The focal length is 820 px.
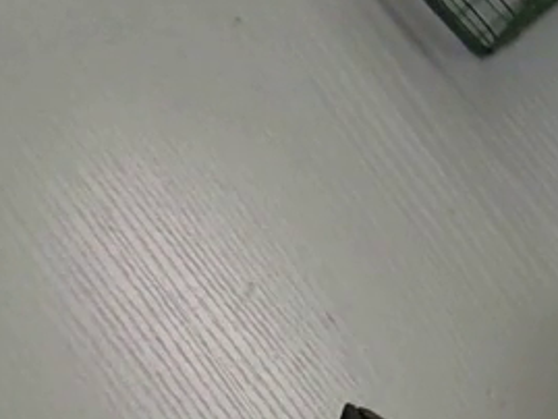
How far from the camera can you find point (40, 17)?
0.333 m

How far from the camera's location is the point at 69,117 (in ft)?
1.059

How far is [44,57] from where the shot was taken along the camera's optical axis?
32.9 cm

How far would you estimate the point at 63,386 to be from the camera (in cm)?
29.0

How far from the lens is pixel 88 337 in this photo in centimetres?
29.7

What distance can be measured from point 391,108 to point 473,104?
3.5 cm

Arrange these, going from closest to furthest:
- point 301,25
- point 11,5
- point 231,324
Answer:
point 231,324, point 11,5, point 301,25

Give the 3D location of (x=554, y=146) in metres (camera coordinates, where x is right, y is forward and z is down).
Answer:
(0.112, 0.363, -0.025)

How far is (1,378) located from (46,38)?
0.139m

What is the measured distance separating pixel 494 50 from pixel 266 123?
10.4 centimetres

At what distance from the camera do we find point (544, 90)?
37.0 cm

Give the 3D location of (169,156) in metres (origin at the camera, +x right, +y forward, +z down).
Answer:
(-0.044, 0.326, -0.021)

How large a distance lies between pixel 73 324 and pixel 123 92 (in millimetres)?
96

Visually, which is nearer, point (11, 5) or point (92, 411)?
point (92, 411)

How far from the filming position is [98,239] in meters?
0.310

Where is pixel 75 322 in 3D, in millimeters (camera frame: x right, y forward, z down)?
(-76, 298, 42)

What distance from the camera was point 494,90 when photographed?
0.365 meters

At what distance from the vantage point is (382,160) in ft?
1.131

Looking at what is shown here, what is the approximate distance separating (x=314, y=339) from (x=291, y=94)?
10.1cm

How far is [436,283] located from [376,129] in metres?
0.067

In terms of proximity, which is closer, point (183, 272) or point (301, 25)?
point (183, 272)

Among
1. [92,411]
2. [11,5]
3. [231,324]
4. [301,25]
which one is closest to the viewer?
[92,411]

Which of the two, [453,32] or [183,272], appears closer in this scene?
[183,272]
